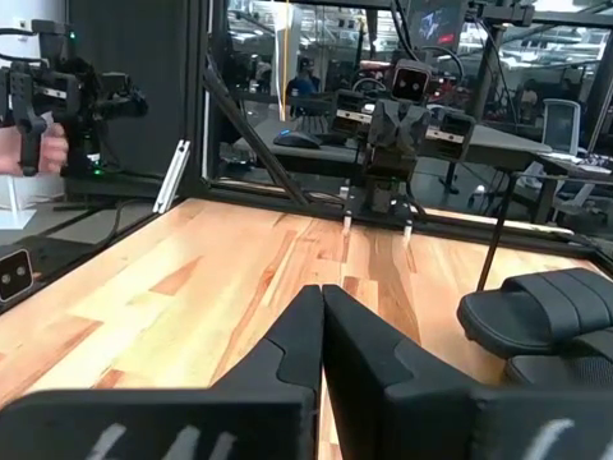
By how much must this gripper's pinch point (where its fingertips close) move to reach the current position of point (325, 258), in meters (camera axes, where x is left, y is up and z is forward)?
(-0.021, -0.023, 0.494)

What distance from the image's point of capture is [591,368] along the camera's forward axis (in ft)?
0.981

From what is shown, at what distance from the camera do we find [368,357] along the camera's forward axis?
0.220 feet

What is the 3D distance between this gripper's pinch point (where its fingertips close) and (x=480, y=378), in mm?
340

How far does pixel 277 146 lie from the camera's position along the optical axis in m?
1.076

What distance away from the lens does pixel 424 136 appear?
0.563 meters

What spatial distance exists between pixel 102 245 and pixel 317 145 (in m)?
0.682

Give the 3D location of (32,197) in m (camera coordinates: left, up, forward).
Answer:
(2.181, 0.259, 3.173)

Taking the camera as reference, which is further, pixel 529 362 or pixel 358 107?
pixel 358 107

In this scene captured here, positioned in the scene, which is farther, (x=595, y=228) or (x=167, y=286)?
(x=595, y=228)

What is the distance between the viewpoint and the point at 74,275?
462 mm

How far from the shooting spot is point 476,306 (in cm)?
39.5

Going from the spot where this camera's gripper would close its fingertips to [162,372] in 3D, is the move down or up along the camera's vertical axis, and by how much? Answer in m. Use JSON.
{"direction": "down", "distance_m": 0.099}

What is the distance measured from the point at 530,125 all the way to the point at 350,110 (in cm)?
355.5

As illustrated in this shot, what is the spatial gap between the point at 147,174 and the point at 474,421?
2.976 ft

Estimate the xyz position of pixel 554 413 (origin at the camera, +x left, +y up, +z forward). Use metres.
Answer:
(-0.021, -0.016, 0.036)

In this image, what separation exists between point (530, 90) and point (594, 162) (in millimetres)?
1375

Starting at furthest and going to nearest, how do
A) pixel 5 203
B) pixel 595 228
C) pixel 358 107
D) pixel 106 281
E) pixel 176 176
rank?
pixel 595 228
pixel 5 203
pixel 176 176
pixel 358 107
pixel 106 281

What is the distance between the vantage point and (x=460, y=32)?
116.3 centimetres

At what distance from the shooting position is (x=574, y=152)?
10.338 feet

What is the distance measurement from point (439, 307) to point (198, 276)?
0.296 m

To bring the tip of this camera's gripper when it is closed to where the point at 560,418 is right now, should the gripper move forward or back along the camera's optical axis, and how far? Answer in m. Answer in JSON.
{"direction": "back", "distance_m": 0.073}

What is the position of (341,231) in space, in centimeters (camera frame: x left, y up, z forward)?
(-5.9, -0.3, 71.7)

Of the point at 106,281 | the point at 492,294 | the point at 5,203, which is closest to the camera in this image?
the point at 492,294

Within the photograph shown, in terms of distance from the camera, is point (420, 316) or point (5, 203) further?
point (5, 203)

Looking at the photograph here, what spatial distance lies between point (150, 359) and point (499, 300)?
324mm

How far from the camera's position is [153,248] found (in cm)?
56.3
